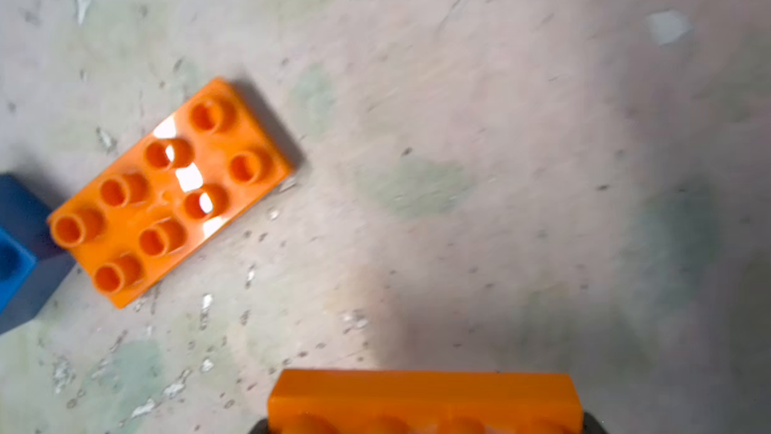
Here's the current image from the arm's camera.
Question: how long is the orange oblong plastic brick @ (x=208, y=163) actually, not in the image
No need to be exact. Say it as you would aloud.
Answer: six centimetres

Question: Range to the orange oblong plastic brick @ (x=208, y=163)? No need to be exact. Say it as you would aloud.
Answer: twelve centimetres

